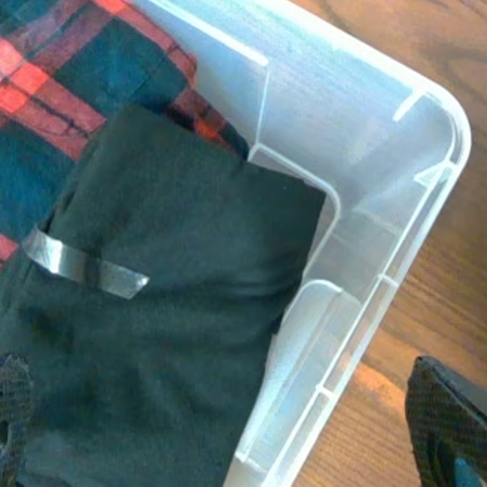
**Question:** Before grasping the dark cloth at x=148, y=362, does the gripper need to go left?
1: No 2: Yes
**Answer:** 2

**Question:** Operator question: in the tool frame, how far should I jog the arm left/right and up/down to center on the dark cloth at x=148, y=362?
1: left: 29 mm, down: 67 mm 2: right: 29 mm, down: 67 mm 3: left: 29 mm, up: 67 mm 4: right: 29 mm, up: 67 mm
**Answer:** 1

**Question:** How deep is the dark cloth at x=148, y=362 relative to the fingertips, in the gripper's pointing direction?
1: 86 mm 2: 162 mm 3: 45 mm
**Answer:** 1

